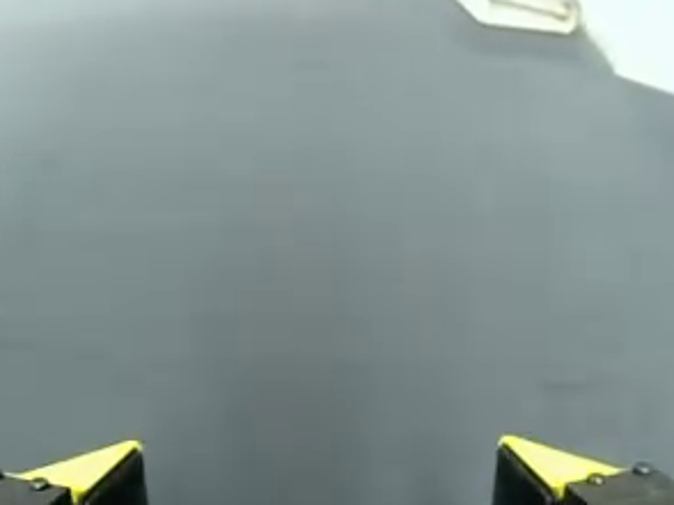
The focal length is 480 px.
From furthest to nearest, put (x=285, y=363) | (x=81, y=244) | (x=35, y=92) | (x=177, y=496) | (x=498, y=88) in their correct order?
(x=498, y=88), (x=35, y=92), (x=81, y=244), (x=285, y=363), (x=177, y=496)

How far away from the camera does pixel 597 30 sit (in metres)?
0.503

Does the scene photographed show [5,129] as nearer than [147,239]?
No

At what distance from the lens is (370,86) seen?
36.6 centimetres

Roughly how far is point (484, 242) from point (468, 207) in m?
0.027

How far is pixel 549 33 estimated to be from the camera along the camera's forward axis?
508 mm

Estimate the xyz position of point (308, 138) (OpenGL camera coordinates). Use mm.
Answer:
(-18, 75, -314)

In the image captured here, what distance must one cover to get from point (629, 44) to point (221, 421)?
0.548m

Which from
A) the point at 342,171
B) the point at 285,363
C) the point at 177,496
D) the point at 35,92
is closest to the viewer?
the point at 177,496

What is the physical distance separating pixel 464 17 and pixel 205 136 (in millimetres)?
352

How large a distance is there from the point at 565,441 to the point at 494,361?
5.4cm

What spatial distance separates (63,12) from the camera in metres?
0.439

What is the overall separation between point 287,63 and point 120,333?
0.262 metres

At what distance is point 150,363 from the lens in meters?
0.204

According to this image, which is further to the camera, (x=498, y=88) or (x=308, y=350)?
(x=498, y=88)

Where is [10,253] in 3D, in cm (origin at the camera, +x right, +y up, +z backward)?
(-18.4, 0.1, -23.1)

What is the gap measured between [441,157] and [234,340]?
186 millimetres

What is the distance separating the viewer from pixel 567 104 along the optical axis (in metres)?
0.395

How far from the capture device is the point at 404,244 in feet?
0.870

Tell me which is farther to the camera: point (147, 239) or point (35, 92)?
point (35, 92)

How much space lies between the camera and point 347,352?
22.0cm

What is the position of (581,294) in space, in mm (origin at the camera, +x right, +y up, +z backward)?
(142, -24, -257)

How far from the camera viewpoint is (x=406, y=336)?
22.9 centimetres
